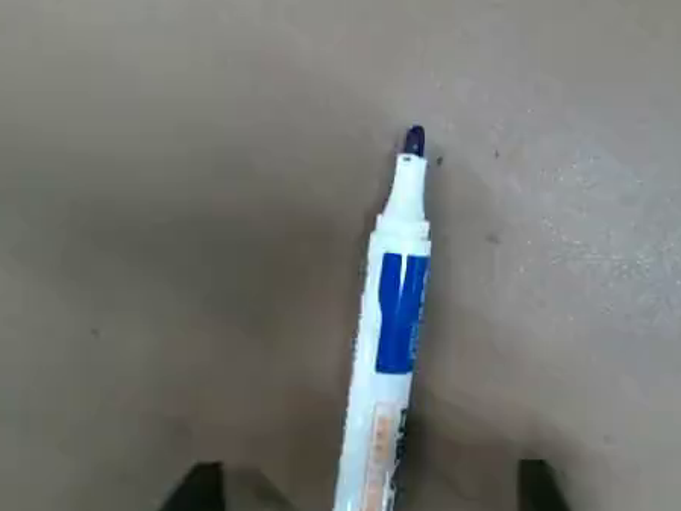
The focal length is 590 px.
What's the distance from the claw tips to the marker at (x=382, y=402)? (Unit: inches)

1.1 in

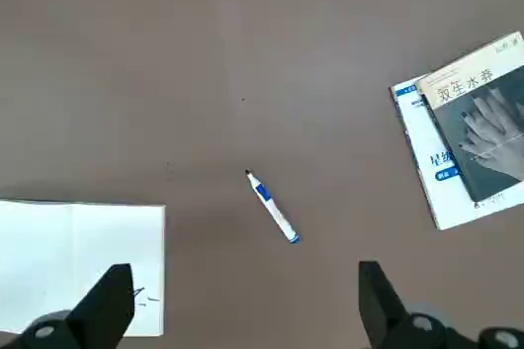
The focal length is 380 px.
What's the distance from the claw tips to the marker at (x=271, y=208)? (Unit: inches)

17.6 in

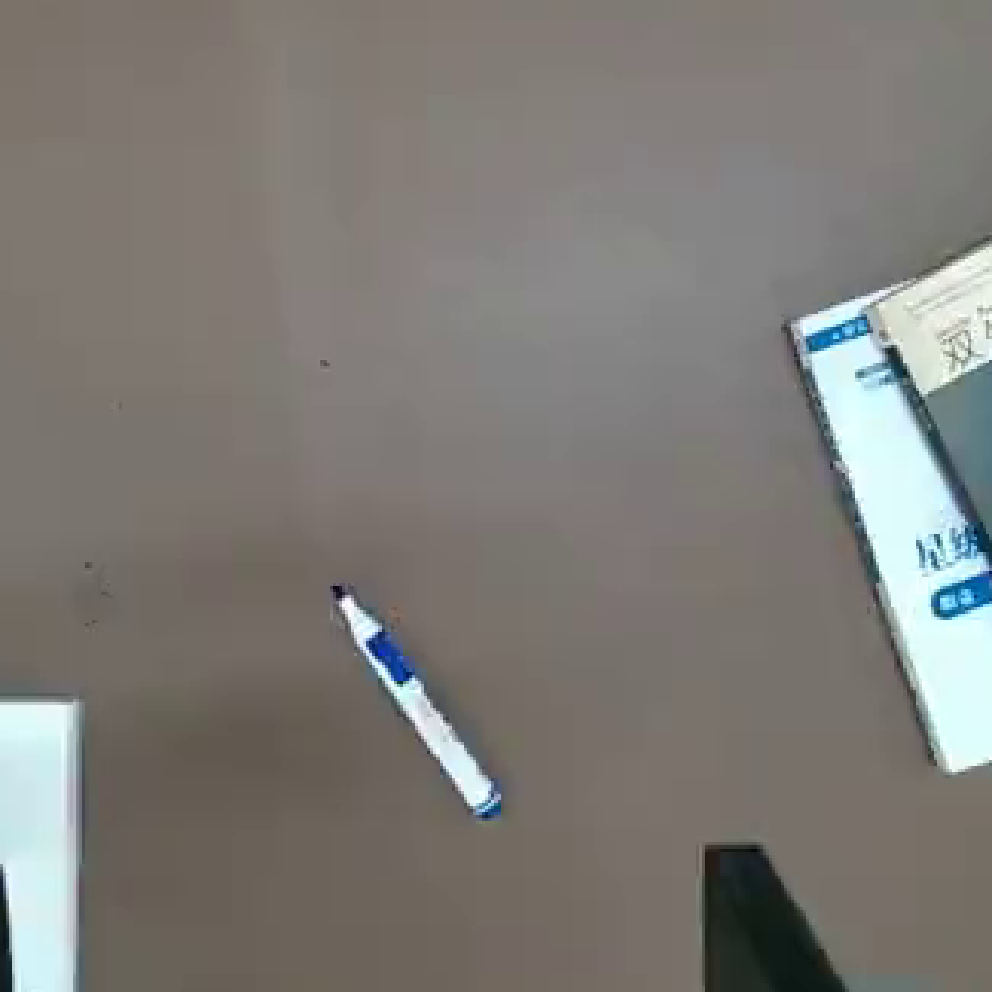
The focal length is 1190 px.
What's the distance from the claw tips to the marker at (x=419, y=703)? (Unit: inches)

17.1 in

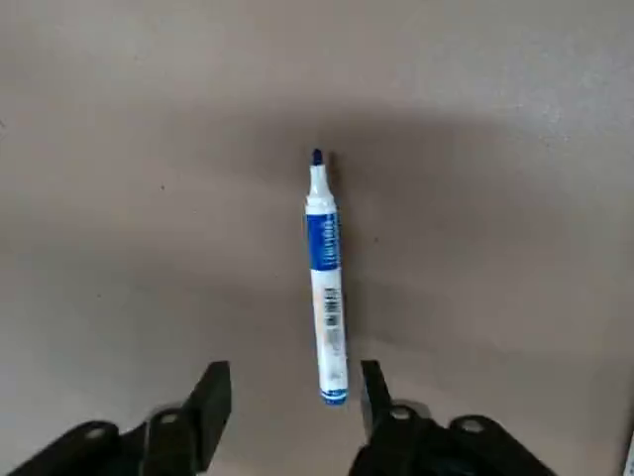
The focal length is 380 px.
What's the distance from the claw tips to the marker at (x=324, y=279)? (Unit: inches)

2.0 in

